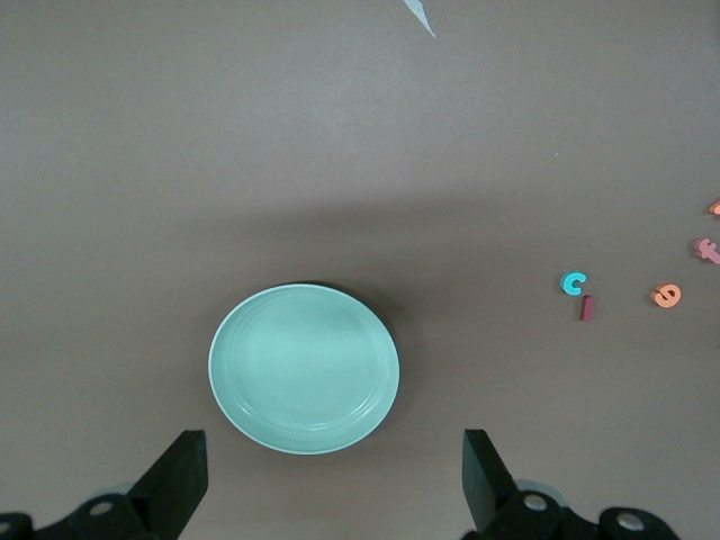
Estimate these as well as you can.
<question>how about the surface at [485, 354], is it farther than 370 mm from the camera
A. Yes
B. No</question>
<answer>A. Yes</answer>
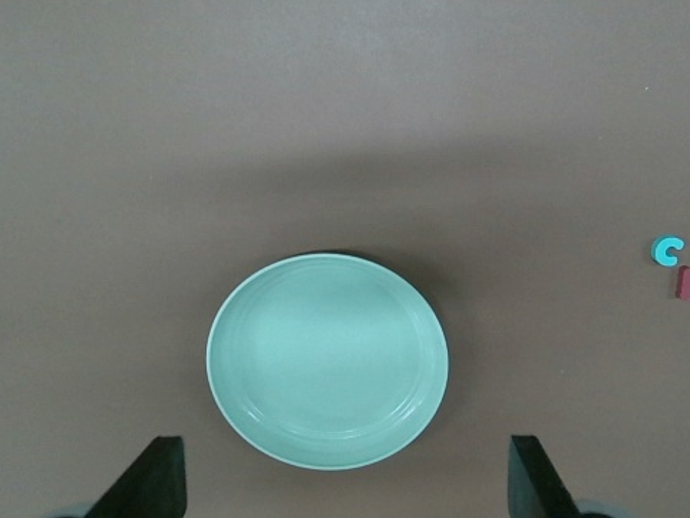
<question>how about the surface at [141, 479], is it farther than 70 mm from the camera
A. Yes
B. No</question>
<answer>A. Yes</answer>
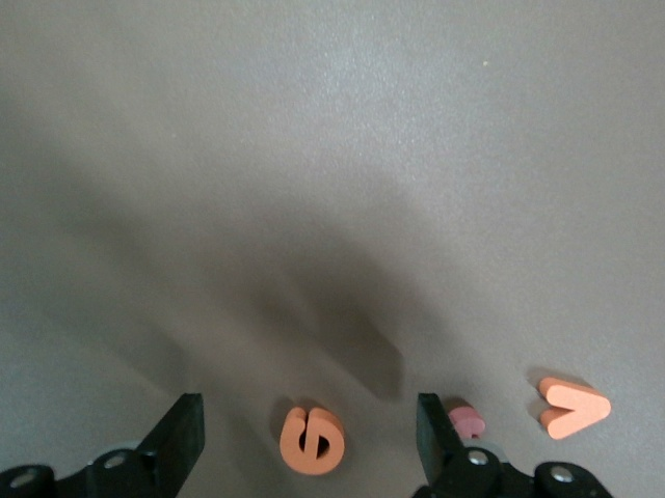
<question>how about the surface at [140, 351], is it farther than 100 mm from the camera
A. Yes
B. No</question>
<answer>A. Yes</answer>
